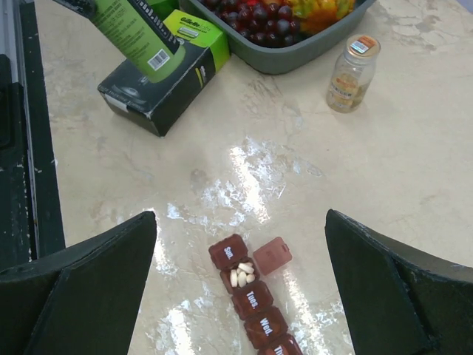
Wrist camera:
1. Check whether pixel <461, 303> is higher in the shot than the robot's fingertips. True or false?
False.
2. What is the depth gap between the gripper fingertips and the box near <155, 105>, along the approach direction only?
The box near <155, 105>: 9.1 inches.
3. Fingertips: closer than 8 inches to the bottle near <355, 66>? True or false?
False
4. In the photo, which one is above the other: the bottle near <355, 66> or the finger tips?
In the photo, the bottle near <355, 66> is above the finger tips.
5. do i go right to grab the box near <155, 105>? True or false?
False
